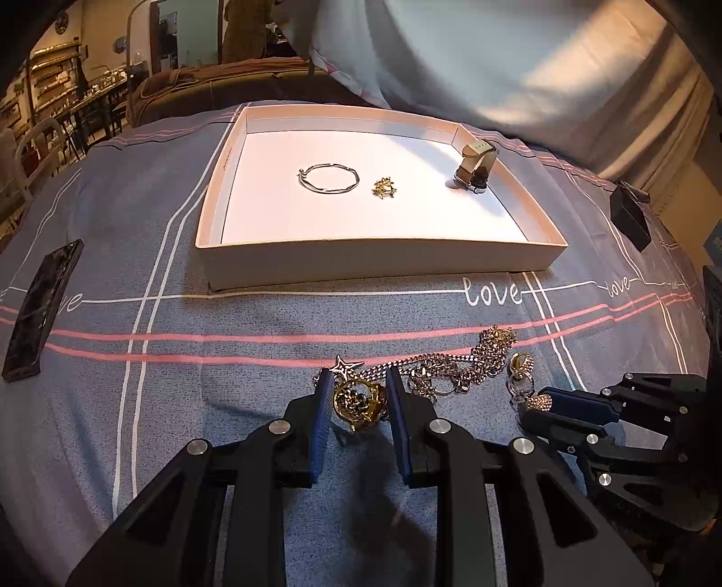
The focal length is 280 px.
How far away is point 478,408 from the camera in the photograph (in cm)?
14.4

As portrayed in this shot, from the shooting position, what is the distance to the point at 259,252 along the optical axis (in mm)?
142

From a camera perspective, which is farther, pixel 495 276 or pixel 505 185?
pixel 505 185

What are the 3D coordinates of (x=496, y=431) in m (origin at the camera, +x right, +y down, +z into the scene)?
(0.079, 0.074, 0.136)

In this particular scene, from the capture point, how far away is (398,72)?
1.296 ft

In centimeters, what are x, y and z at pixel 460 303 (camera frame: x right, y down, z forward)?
(7.0, -0.1, 18.6)

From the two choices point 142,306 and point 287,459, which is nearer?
point 287,459

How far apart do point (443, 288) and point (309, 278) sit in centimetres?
9.3

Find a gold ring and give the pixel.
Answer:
[359,401]

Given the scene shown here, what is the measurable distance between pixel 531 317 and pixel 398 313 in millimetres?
121

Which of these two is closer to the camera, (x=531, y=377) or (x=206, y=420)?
(x=206, y=420)

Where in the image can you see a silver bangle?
(330, 179)

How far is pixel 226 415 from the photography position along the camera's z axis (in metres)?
0.121

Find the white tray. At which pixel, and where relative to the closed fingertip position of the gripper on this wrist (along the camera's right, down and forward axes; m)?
[384, 267], offset (0.015, -0.059, 0.047)

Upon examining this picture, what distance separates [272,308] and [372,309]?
0.061 m

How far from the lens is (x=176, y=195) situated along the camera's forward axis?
20.9cm

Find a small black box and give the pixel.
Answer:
[630, 221]

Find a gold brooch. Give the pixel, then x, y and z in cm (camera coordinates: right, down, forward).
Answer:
(385,187), at (2.2, -10.6, 23.6)

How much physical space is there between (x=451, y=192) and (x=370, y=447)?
0.830ft

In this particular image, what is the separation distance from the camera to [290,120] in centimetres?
28.0

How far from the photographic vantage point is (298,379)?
142 mm

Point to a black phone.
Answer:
[41, 307]

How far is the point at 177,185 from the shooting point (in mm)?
217
